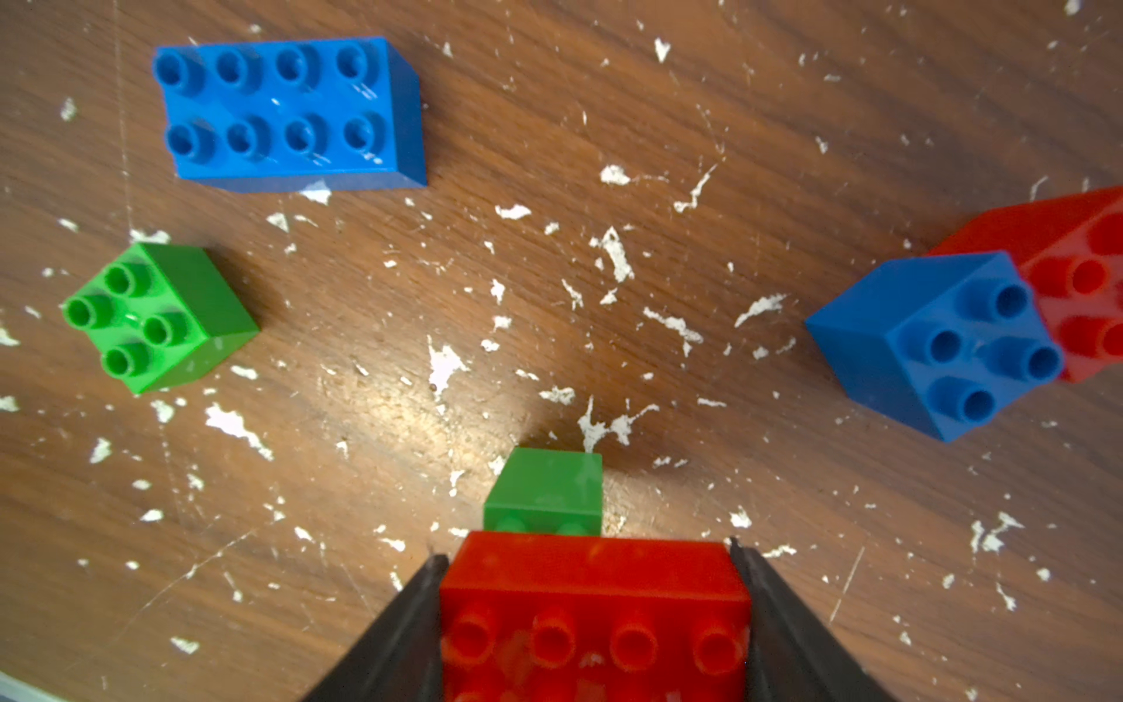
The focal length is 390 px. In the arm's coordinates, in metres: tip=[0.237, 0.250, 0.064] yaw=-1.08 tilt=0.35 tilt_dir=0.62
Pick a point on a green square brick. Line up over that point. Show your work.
Green square brick: pixel (158, 310)
Going straight down, the gripper lands at: (582, 578)
Error right in the picture ~ -0.128 m
Error up in the picture ~ 0.058 m
Picture right, in the arm's axes = (cos(yaw), sin(yaw)) = (cos(-1.08), sin(-1.08)) = (0.471, -0.882)
Picture up, in the arm's axes = (-sin(yaw), cos(yaw)) = (0.882, 0.471)
Move = error right * picture right + error up * picture up = -0.128 * (0.471, -0.882) + 0.058 * (0.882, 0.471) = (-0.009, 0.140) m
Goal = tip + move = (0.237, 0.250) + (-0.009, 0.140) = (0.228, 0.390) m
Length of the move = sqrt((-0.009)**2 + 0.140**2) = 0.140 m
Lined up already (within 0.02 m)? 0.140 >= 0.02, so no
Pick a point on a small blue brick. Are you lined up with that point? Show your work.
Small blue brick: pixel (933, 340)
Going straight down, the gripper lands at: (582, 578)
Error right in the picture ~ 0.079 m
Error up in the picture ~ 0.054 m
Picture right, in the arm's axes = (cos(yaw), sin(yaw)) = (cos(-1.08), sin(-1.08)) = (0.471, -0.882)
Picture up, in the arm's axes = (-sin(yaw), cos(yaw)) = (0.882, 0.471)
Move = error right * picture right + error up * picture up = 0.079 * (0.471, -0.882) + 0.054 * (0.882, 0.471) = (0.085, -0.044) m
Goal = tip + move = (0.237, 0.250) + (0.085, -0.044) = (0.322, 0.206) m
Length of the move = sqrt(0.085**2 + (-0.044)**2) = 0.096 m
Lined up (within 0.02 m)? 0.096 >= 0.02, so no
